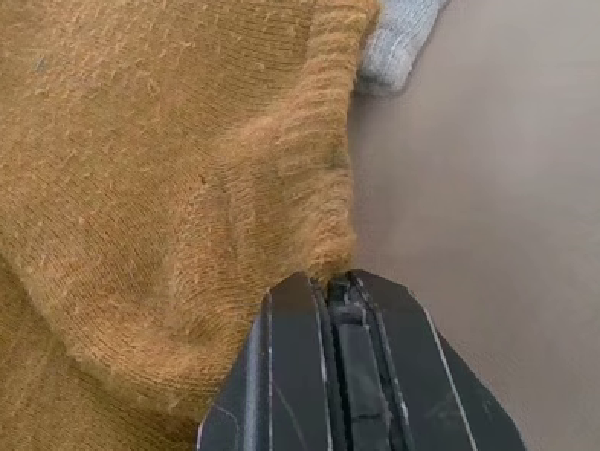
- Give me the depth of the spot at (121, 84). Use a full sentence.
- The distance between the camera and the spot at (121, 84) comes out to 12.7 cm.
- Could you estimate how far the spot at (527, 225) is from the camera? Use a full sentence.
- The camera sees the spot at (527, 225) at a depth of 12.0 cm.
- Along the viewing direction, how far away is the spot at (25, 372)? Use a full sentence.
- The spot at (25, 372) sits 11.6 cm from the camera.
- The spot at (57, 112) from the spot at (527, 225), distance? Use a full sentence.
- The distance of the spot at (57, 112) from the spot at (527, 225) is about 10.1 cm.
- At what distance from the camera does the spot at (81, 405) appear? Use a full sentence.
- The picture puts the spot at (81, 405) at a depth of 11.0 cm.
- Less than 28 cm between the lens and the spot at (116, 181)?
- yes
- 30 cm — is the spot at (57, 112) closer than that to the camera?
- yes
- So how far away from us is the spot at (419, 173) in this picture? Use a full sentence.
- The spot at (419, 173) lies at roughly 12.8 cm from the camera.
